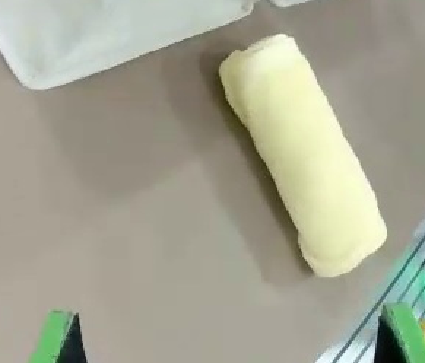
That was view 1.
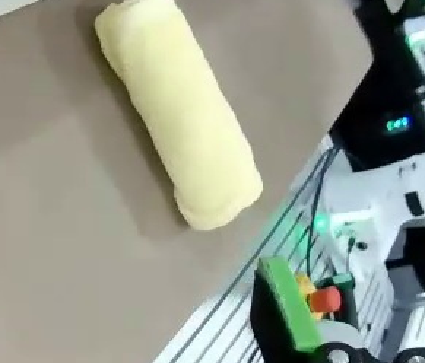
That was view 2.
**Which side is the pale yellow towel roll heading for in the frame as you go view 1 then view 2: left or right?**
left

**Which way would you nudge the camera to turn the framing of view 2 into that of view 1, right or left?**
left

